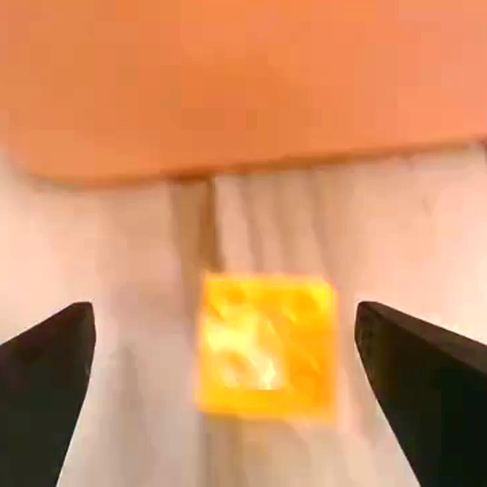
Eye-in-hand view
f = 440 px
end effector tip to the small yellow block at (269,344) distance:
1.1 cm
